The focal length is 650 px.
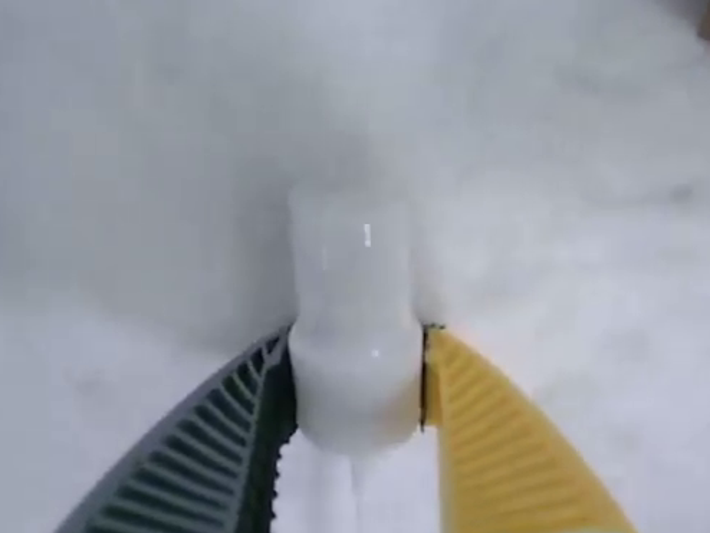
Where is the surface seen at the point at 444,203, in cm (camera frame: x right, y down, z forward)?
(1.8, -1.2, 12.6)

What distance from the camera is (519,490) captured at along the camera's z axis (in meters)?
0.091

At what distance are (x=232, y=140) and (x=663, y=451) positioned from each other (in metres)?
0.120

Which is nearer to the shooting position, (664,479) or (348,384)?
(348,384)

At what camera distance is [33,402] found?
5.70 inches

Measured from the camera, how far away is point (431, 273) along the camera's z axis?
133 millimetres

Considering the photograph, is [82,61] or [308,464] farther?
[308,464]

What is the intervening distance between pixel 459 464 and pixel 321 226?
0.156 ft

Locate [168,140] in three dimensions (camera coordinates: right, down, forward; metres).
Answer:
(-0.034, -0.023, 0.120)

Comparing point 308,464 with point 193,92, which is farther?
point 308,464

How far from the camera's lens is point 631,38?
0.113 m

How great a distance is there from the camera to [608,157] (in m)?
0.122

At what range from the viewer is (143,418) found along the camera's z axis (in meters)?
0.148

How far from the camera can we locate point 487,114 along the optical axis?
118 mm

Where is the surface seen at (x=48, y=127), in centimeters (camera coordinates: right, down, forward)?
(-5.5, -2.5, 11.9)

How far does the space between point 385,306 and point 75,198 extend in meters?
0.062

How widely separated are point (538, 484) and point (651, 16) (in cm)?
8.1

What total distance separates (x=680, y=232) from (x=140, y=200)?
0.107m

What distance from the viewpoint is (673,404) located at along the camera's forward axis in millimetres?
146

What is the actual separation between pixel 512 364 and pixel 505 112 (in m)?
0.056

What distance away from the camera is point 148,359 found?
0.140 metres
